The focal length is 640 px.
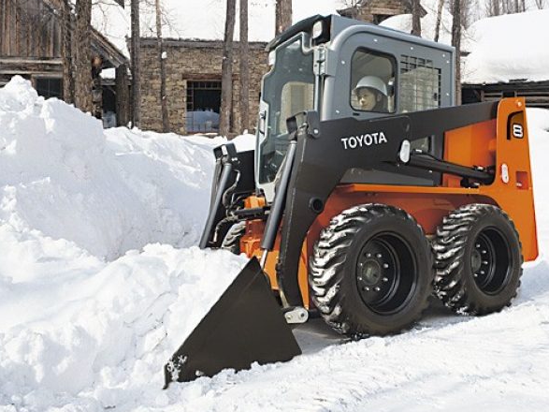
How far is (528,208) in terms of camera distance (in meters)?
6.14

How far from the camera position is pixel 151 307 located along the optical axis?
153 inches

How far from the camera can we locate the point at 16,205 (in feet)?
18.4

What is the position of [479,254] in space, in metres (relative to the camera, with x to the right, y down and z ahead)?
(1.80, 0.42, 5.64)

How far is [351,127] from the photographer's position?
465cm

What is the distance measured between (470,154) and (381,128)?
1329 millimetres

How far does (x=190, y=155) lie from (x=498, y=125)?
21.3 feet

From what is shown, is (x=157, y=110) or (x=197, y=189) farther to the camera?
(x=157, y=110)

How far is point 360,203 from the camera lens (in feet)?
16.2

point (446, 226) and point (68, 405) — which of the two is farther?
point (446, 226)

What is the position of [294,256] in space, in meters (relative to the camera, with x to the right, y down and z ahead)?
(0.14, 0.34, 4.40)

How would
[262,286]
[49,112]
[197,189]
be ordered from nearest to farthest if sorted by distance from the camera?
[262,286]
[49,112]
[197,189]

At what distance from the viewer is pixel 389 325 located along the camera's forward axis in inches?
181

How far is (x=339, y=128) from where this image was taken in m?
4.58

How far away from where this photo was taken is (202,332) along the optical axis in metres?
3.78

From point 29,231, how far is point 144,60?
19.9 m

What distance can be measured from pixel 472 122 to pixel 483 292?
58.2 inches

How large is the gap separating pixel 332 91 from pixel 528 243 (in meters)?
2.68

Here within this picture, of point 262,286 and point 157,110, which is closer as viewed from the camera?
point 262,286

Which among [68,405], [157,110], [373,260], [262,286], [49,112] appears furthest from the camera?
[157,110]

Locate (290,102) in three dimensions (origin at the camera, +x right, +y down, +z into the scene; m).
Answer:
(0.14, -0.89, 5.50)

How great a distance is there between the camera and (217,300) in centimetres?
389

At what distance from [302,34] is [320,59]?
18.8 inches
